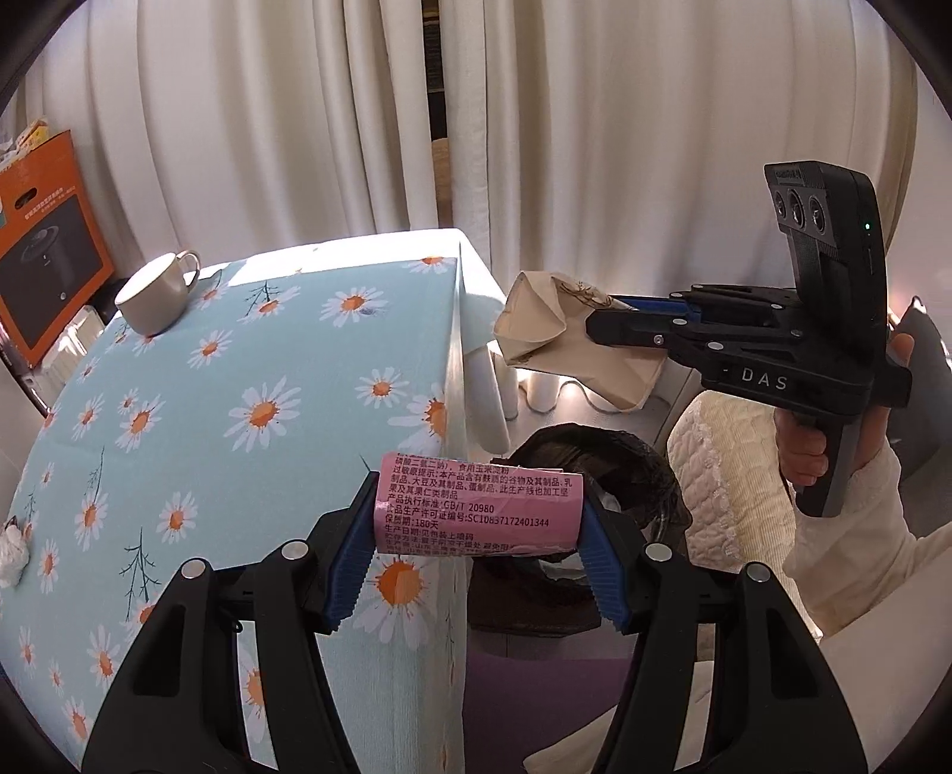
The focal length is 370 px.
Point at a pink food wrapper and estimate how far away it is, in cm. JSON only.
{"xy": [434, 506], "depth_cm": 10.1}
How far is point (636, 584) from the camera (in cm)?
6.8
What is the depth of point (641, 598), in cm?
6.3
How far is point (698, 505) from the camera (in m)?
0.65
